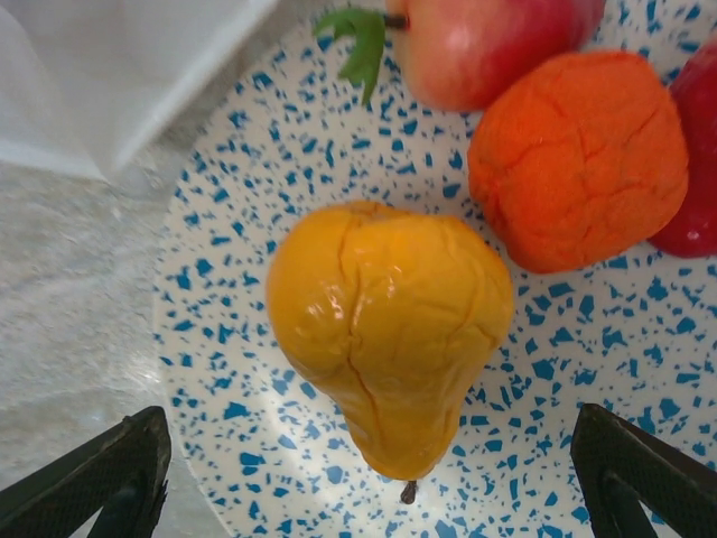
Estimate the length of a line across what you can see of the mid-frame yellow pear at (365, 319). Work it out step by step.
Real size ≈ 6.1 cm
Edges: (270, 270), (477, 376)
Size in pixels = √((477 - 270)² + (376 - 270)²) = 233 px
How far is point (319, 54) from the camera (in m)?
0.17
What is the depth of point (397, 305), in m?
0.10
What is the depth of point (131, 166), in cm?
18.8
